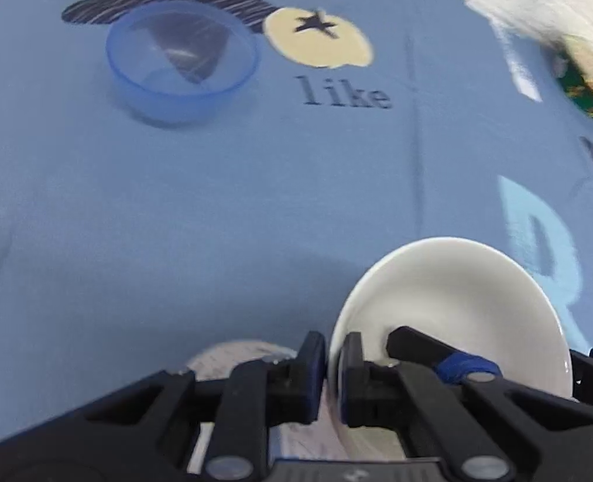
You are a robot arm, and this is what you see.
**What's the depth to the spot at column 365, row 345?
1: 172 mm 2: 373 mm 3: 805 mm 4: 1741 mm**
1

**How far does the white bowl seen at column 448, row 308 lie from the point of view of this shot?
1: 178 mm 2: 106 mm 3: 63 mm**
1

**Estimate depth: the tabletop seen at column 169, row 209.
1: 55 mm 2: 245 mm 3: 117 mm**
2

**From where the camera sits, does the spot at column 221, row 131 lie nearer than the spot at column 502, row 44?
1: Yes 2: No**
1

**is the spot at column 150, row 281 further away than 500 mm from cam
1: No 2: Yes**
1

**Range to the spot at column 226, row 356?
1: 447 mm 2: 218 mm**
2

